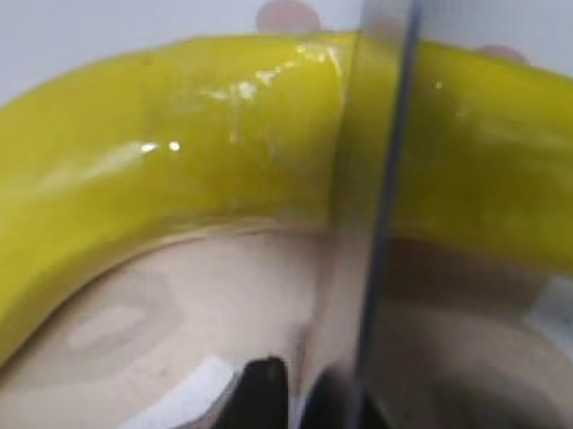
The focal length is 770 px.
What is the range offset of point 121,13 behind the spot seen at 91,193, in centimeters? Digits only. 3.4
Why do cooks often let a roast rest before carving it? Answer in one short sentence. Resting helps the meat keep more of its juices when it is cut.
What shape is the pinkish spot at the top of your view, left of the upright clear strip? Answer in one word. Oval
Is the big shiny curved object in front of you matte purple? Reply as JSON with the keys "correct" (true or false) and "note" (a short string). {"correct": false, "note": "The big curved object is glossy, not matte, and it isn't purple but yellow."}
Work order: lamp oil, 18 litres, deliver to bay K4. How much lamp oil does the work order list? 18 litres
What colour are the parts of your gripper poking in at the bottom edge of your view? Black
